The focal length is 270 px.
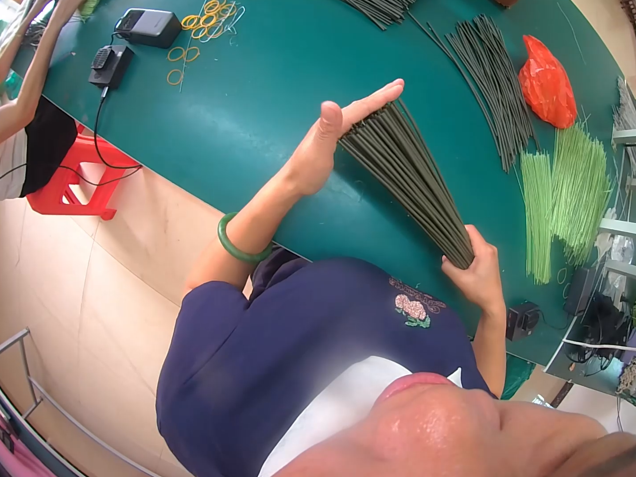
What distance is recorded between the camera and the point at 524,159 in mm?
404

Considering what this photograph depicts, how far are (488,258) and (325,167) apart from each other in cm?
25.7

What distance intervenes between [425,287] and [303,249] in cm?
21.4

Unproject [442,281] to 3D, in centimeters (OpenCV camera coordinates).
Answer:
(21.7, 7.8, 44.1)

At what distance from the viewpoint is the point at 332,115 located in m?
0.207

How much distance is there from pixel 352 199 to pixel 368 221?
0.041 m

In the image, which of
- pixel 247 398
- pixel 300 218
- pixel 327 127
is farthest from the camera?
pixel 300 218

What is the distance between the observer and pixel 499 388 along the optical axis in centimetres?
34.1

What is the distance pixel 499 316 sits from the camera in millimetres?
330

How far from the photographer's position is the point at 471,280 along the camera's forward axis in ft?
1.098

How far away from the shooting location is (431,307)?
303mm

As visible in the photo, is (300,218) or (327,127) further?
(300,218)

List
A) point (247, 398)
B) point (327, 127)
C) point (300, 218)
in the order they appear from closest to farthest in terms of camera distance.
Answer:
point (247, 398)
point (327, 127)
point (300, 218)

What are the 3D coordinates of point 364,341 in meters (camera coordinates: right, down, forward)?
(0.040, 0.093, 0.232)

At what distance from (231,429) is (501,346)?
40.3cm

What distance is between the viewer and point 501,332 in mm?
336

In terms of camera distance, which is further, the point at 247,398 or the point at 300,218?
the point at 300,218

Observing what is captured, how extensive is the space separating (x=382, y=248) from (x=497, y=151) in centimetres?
28.3

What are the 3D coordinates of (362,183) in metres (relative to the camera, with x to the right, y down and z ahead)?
(0.066, -0.083, 0.402)

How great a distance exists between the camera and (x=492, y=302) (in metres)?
0.326

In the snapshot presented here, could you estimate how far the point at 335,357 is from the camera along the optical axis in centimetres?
20.9

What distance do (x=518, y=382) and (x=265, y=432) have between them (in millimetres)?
862
